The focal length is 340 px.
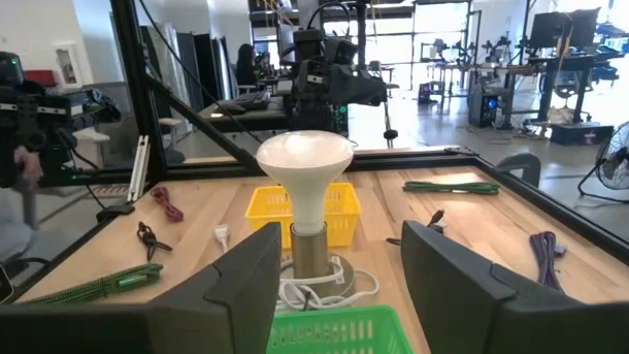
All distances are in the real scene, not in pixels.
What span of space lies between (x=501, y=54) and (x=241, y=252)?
18.815 feet

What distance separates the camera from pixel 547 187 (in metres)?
2.86

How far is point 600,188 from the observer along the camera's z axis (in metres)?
2.75

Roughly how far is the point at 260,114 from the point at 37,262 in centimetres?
87.7

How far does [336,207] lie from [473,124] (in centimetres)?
525.1

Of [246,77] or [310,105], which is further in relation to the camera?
[246,77]

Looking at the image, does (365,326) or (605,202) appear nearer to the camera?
(365,326)

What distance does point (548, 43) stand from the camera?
4.19 m

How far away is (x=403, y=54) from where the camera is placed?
16.694ft

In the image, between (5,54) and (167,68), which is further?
(167,68)

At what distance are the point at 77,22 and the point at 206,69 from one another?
1740 millimetres

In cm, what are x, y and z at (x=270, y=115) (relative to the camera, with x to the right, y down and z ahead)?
(-16.0, -22.6, 122.4)

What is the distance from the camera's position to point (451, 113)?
17.828 feet

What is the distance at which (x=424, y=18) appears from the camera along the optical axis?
4936 mm

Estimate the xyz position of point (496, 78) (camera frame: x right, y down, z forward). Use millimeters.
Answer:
(2669, -1437, 4887)

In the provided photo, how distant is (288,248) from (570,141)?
4836 millimetres

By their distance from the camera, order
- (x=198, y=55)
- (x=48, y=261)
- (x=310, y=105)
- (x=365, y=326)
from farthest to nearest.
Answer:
(x=198, y=55) > (x=310, y=105) > (x=48, y=261) > (x=365, y=326)

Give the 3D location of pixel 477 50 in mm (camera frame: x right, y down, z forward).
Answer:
(2411, -1871, 4915)

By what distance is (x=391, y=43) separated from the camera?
16.539ft

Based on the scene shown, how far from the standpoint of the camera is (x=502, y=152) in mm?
3821

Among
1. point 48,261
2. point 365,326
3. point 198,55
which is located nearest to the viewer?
point 365,326

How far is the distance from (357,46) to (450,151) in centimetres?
36.7

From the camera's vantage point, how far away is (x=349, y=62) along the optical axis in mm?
616
